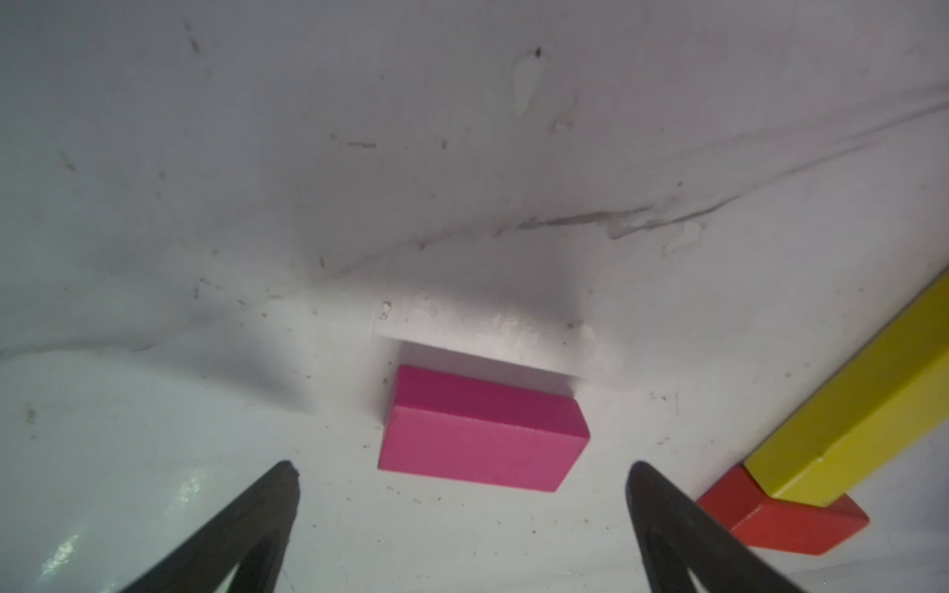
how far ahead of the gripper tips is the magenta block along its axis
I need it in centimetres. 0.6 cm
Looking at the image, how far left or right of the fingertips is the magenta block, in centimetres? right by 0.3 cm
